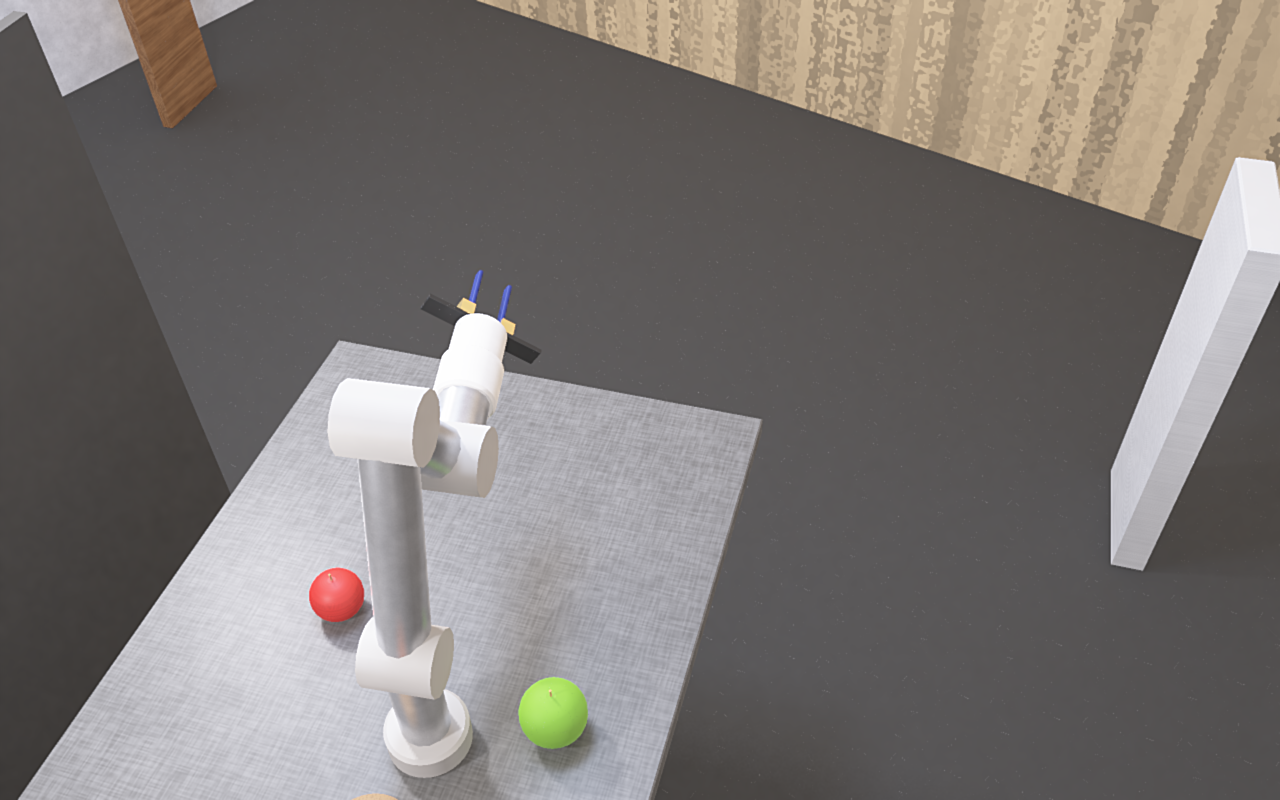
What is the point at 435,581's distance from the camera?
1.396 metres

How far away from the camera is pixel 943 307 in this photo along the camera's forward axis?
290.2cm

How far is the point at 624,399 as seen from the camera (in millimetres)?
1610

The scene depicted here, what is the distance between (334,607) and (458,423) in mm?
356

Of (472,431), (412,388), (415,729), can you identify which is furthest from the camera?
(415,729)

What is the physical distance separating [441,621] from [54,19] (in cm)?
313.9

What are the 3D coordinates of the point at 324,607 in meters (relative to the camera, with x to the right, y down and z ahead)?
(-0.362, 0.238, 1.321)

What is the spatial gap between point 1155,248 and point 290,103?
8.596 ft

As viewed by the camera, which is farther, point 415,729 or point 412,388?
point 415,729

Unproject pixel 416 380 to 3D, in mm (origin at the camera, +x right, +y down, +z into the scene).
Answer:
(-320, -28, 1647)

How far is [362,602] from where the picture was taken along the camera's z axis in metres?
1.350

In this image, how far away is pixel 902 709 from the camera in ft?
6.920

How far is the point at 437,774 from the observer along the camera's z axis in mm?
1211

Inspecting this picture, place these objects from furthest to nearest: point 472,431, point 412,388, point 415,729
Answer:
point 415,729 > point 472,431 > point 412,388

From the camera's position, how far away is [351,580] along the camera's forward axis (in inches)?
52.63

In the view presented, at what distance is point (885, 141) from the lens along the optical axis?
11.298ft

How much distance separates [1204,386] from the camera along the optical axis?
6.433 feet

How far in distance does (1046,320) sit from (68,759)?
2.365m

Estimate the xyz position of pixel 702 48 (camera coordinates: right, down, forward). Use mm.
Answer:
(200, -1124, 3682)

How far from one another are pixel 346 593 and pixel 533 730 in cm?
28.7

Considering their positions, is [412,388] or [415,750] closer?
[412,388]

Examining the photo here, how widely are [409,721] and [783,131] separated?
8.785 ft
